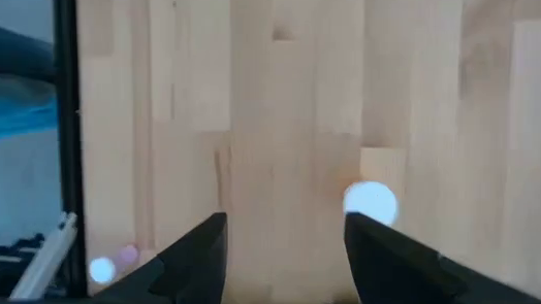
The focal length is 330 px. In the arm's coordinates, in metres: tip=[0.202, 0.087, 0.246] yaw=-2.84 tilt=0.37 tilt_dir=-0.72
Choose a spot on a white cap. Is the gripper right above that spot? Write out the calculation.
White cap: pixel (370, 199)
Spot straight below the gripper: (315, 173)
Offset right in the image ≈ 0.049 m
Offset up in the image ≈ -0.017 m
Image right, in the arm's axes = (cos(yaw), sin(yaw)) = (cos(-2.84), sin(-2.84)) = (-0.955, -0.297)
Image up, in the arm's axes = (-sin(yaw), cos(yaw)) = (0.297, -0.955)
Move = offset right × image right + offset up × image up = 0.049 × (-0.955, -0.297) + (-0.017) × (0.297, -0.955) = (-0.052, 0.002) m
New position = tip + move = (0.202, 0.087) + (-0.052, 0.002) = (0.150, 0.089) m
Length of the move = √((-0.052)² + 0.002²) = 0.052 m
Lined up (within 0.02 m)? 0.052 ≥ 0.02, so no
